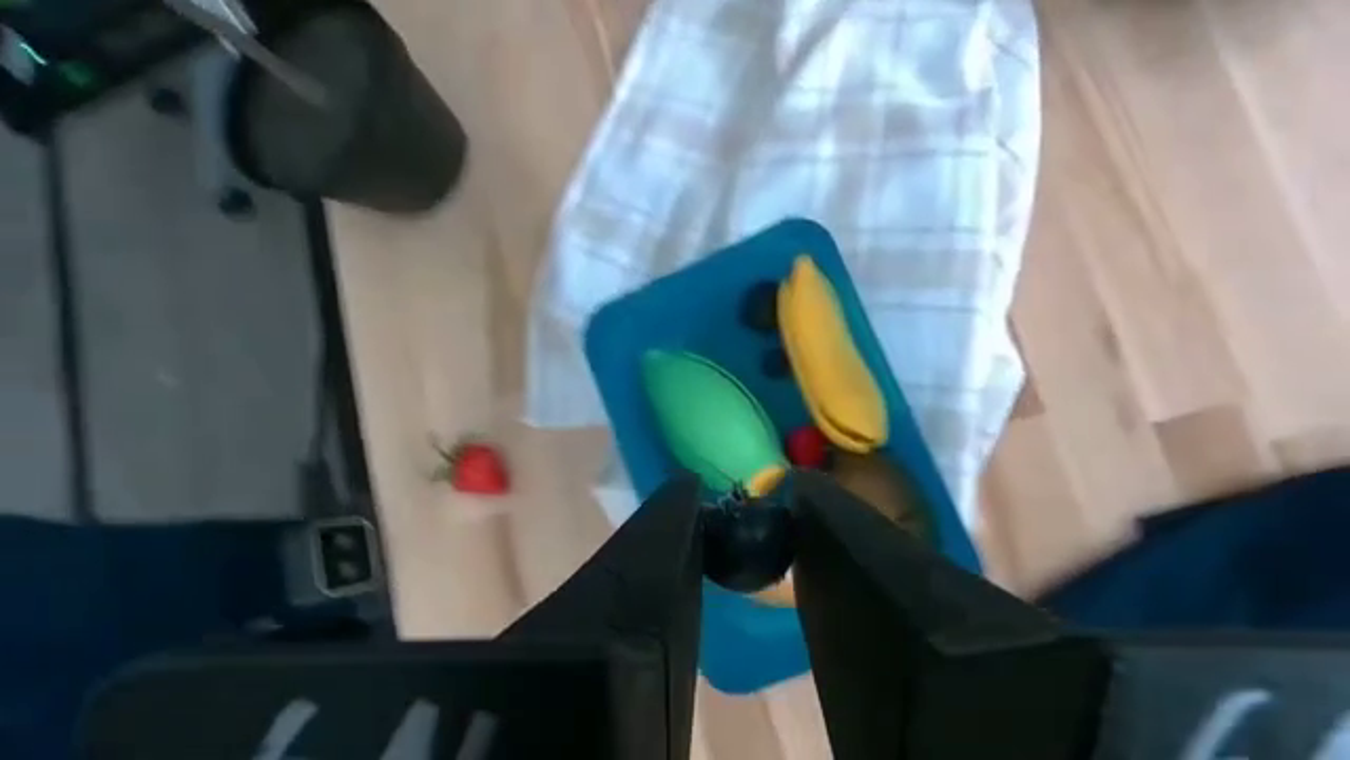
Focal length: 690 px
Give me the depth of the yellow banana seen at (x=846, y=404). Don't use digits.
thirteen inches

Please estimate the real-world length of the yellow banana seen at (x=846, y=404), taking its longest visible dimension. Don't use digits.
four inches

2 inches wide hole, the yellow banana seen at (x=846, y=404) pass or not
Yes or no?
yes

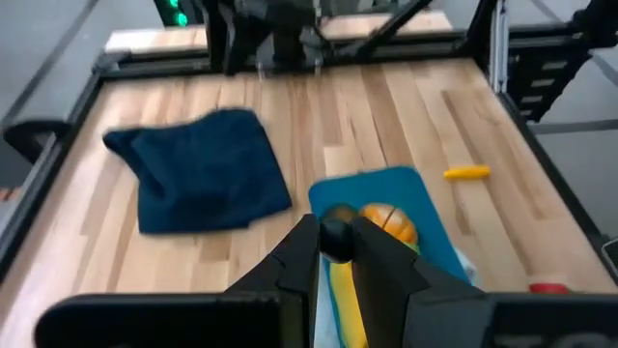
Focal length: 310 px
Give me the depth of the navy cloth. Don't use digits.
eighteen inches

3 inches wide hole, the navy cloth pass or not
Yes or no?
no

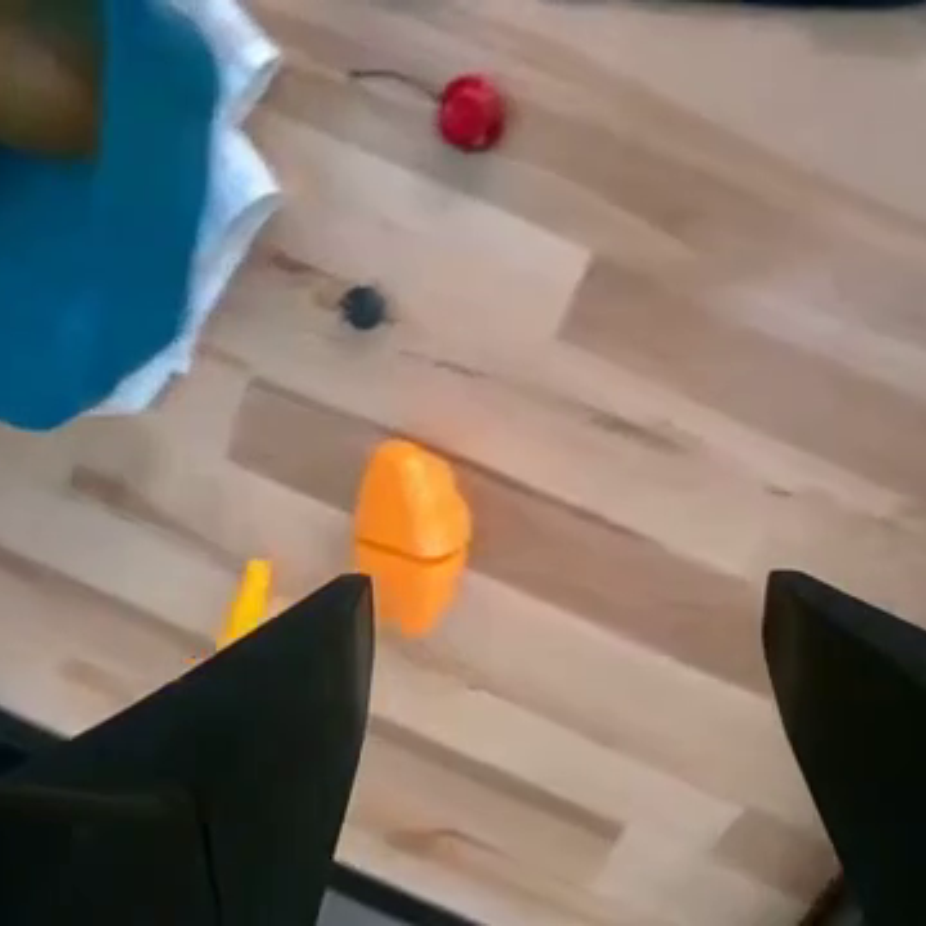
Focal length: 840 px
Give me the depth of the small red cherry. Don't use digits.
ten inches

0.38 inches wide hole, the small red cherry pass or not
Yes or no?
no

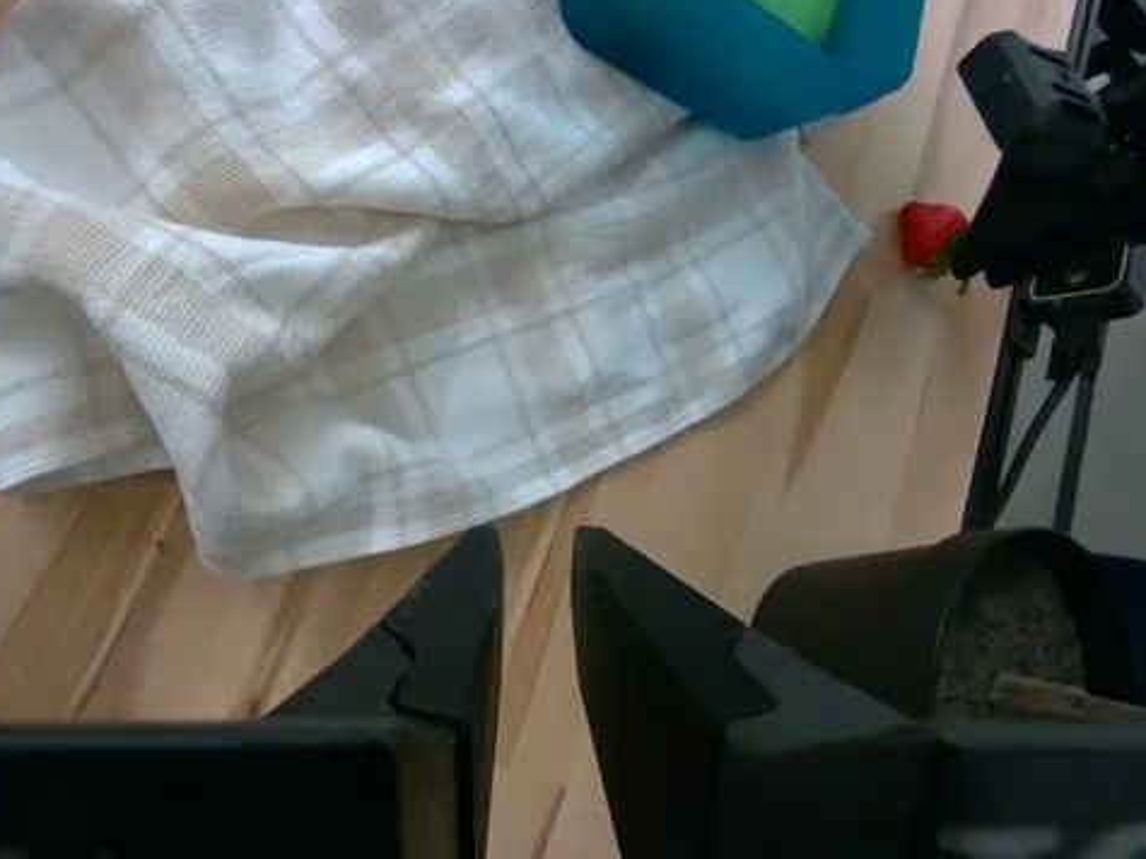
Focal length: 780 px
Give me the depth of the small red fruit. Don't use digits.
sixteen inches

